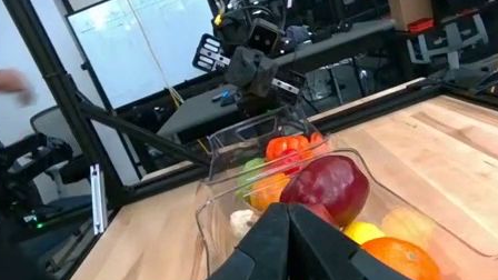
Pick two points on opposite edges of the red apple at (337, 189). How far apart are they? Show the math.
Physical size ≈ 6.5 cm
Endpoints: (298, 173), (365, 201)
Apparent size = √((365 − 298)² + (201 − 173)²) = 73 px
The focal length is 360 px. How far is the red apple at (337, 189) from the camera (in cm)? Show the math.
Depth = focal length × physical size ÷ apparent size = 360 × 6.5 ÷ 73 = 32.1 cm
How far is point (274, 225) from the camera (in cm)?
8.8
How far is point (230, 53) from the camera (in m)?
0.59
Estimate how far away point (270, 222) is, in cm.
9.0
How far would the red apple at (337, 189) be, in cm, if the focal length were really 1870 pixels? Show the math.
Depth = focal length × physical size ÷ apparent size = 1870 × 6.5 ÷ 73 = 166.5 cm
